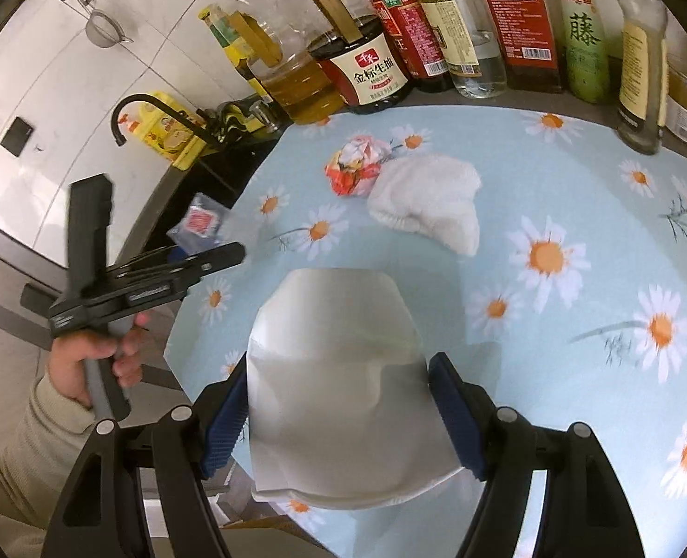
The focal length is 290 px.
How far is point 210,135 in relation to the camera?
23.88 inches

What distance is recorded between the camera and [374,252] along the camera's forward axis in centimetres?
23.3

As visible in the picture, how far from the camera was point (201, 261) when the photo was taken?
0.641 ft

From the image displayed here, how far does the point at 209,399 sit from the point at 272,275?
215mm

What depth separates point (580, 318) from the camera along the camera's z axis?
0.131 meters

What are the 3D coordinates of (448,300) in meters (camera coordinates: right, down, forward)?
(0.071, 0.014, 0.185)

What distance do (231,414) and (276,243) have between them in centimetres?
24.3

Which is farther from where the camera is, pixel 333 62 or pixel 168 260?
pixel 333 62

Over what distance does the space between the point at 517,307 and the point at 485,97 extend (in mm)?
238

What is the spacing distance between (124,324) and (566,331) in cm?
32.0

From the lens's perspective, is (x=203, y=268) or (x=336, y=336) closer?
(x=336, y=336)

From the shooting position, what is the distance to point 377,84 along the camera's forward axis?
28.2 cm

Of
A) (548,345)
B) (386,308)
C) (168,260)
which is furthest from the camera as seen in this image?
(168,260)

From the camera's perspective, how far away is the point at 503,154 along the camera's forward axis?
0.205 metres

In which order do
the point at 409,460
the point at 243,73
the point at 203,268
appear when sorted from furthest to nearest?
1. the point at 243,73
2. the point at 203,268
3. the point at 409,460

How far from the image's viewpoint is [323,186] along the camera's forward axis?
1.000 feet

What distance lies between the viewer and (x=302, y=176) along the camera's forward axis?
1.097 ft

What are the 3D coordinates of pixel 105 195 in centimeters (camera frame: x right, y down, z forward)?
(-19.8, -7.1, 16.9)

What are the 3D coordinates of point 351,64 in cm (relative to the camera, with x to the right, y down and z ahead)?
(0.9, -24.5, 25.8)

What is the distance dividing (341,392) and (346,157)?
20.0cm

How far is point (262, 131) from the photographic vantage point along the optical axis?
1.578 feet

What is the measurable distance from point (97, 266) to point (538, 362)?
11.96 inches

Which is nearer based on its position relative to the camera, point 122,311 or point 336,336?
point 336,336
